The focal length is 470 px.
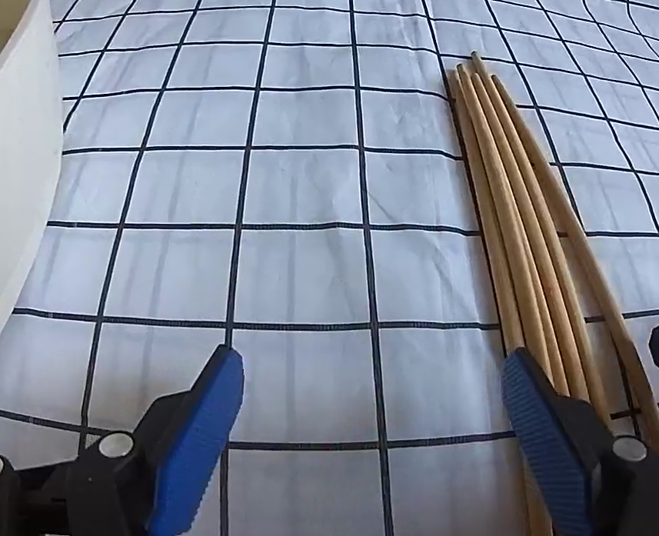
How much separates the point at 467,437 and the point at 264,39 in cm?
21.2

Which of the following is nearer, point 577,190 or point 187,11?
point 577,190

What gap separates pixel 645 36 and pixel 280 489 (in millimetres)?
393

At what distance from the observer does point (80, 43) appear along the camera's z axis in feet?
0.744

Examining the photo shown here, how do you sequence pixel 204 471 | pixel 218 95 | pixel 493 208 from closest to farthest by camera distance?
1. pixel 204 471
2. pixel 493 208
3. pixel 218 95

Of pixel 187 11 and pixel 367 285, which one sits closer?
pixel 367 285

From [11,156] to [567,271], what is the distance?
195mm

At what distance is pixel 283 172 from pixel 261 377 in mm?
82

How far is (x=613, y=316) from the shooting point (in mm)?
156

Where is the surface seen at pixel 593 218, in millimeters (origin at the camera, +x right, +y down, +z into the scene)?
(115, -20, 182)

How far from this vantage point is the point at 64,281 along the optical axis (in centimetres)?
15.5

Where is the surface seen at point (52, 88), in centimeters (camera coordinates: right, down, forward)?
(-10.6, -6.5, 14.6)

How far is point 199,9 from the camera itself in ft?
0.799

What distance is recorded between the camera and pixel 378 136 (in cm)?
19.5

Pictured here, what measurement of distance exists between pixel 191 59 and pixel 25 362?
16.5 cm

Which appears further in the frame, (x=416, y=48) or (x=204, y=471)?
(x=416, y=48)

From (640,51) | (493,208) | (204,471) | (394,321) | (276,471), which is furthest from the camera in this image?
(640,51)

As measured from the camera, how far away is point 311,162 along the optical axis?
0.612 feet

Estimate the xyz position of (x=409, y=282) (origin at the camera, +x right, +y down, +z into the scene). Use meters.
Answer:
(0.028, 0.005, 0.162)

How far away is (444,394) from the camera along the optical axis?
14.3cm

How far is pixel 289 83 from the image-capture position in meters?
0.212

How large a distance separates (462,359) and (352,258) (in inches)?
2.03

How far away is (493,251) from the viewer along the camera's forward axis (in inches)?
6.63
